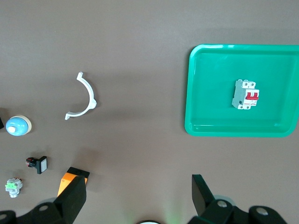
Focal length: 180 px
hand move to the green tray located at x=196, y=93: 150 millimeters to the right, 73 millimeters up and 381 millimeters forward
